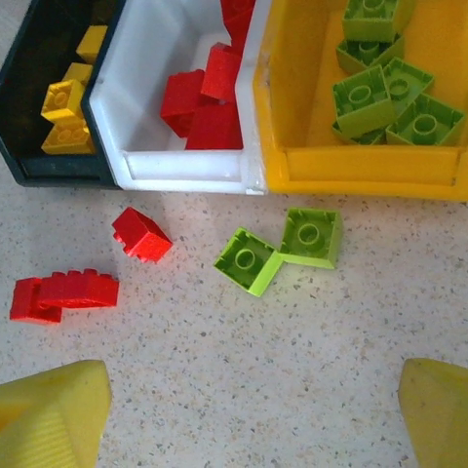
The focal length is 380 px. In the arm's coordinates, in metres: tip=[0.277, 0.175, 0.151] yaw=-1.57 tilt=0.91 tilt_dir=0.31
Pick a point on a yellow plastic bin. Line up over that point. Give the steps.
Yellow plastic bin: pixel (462, 41)
Going straight down, the gripper lands at: (344, 388)
Error right in the picture ~ 0.100 m
Error up in the picture ~ 0.213 m
Picture right, in the arm's axes = (cos(yaw), sin(yaw)) = (cos(-1.57), sin(-1.57)) = (0.001, -1.000)
Picture up, in the arm's axes = (-sin(yaw), cos(yaw)) = (1.000, 0.001)
Move = error right * picture right + error up * picture up = 0.100 * (0.001, -1.000) + 0.213 * (1.000, 0.001) = (0.213, -0.100) m
Goal = tip + move = (0.277, 0.175) + (0.213, -0.100) = (0.490, 0.075) m
Distance to move = sqrt(0.213**2 + (-0.100)**2) = 0.235 m
Lined up already (within 0.02 m)? 0.235 >= 0.02, so no
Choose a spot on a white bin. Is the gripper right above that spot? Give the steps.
White bin: pixel (165, 38)
Going straight down, the gripper lands at: (344, 388)
Error right in the picture ~ -0.110 m
Error up in the picture ~ 0.265 m
Picture right, in the arm's axes = (cos(yaw), sin(yaw)) = (cos(-1.57), sin(-1.57)) = (0.001, -1.000)
Picture up, in the arm's axes = (-sin(yaw), cos(yaw)) = (1.000, 0.001)
Move = error right * picture right + error up * picture up = -0.110 * (0.001, -1.000) + 0.265 * (1.000, 0.001) = (0.265, 0.110) m
Goal = tip + move = (0.277, 0.175) + (0.265, 0.110) = (0.542, 0.285) m
Distance to move = sqrt(0.265**2 + 0.110**2) = 0.287 m
Lined up (within 0.02 m)? 0.287 >= 0.02, so no
